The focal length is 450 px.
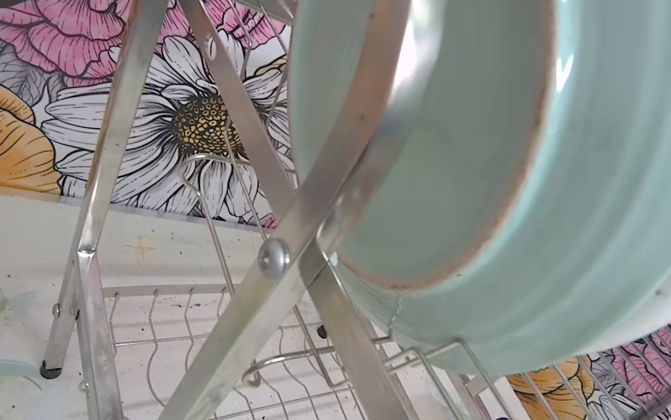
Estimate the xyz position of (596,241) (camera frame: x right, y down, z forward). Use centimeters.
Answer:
(6.5, 0.8, 11.4)

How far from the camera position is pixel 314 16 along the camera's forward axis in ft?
0.644

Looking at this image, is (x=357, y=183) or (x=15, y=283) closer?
(x=357, y=183)

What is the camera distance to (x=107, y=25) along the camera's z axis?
430mm

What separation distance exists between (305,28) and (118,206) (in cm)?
44.7

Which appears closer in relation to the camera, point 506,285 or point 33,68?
point 506,285

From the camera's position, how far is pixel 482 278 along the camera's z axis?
0.450 ft

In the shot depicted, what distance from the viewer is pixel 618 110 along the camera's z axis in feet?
0.345

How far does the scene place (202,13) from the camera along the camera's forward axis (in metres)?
0.188

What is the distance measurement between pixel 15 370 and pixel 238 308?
0.336 metres

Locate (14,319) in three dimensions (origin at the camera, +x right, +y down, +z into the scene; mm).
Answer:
(-281, 90, 387)

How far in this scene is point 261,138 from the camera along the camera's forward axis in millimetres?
151

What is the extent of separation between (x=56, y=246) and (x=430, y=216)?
1.462ft

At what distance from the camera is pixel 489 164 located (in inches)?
5.03

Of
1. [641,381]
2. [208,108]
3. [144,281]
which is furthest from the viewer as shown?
[641,381]

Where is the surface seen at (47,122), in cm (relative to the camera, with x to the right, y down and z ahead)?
(-29.7, -8.3, 46.9)

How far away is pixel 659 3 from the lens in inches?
3.88

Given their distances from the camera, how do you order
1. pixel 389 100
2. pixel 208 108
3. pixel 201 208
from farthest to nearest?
pixel 201 208
pixel 208 108
pixel 389 100

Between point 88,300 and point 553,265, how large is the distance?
10.26 inches

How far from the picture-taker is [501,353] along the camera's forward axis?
14.5 cm

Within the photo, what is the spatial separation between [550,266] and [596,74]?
0.046 metres

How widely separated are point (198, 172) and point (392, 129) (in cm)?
51.5

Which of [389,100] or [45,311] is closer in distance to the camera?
[389,100]
